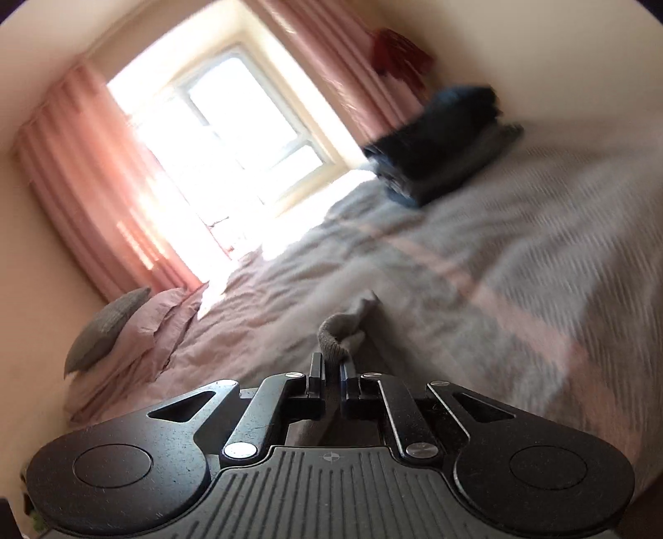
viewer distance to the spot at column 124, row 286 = 192.0 centimetres
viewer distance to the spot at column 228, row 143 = 244.7 centimetres
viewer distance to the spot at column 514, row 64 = 114.0 centimetres
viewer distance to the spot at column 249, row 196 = 261.6 centimetres
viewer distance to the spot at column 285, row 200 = 273.1 centimetres
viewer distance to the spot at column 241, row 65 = 220.5 centimetres
